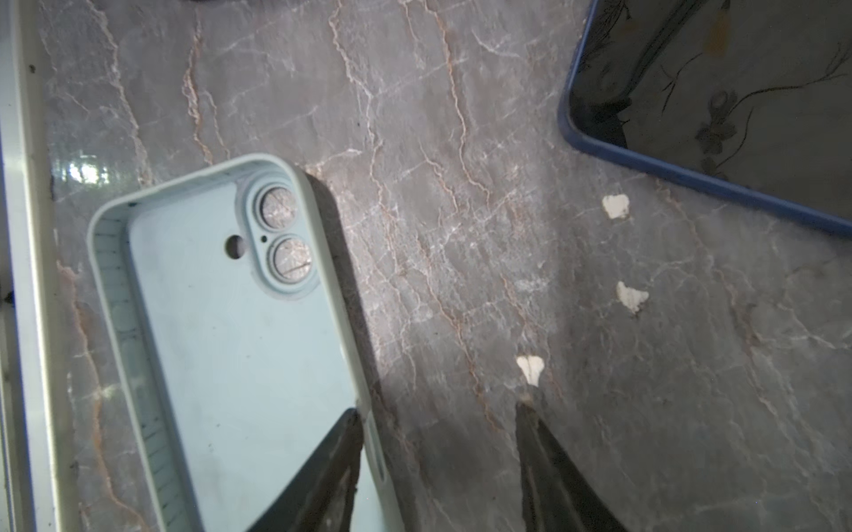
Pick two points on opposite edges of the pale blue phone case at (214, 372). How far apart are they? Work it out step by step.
Real size: about 8.5 cm
Edges: (125, 396), (353, 336)
Size in the image = sqrt((353 - 125)^2 + (396 - 336)^2) = 236 px
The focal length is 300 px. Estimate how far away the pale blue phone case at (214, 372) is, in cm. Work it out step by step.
Distance from the camera = focal length * real size / size in the image = 300 * 8.5 / 236 = 10.8 cm
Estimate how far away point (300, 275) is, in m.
0.11
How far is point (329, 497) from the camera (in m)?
0.07
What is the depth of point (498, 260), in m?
0.10
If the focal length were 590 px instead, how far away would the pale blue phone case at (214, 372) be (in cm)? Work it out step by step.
Distance from the camera = focal length * real size / size in the image = 590 * 8.5 / 236 = 21.2 cm
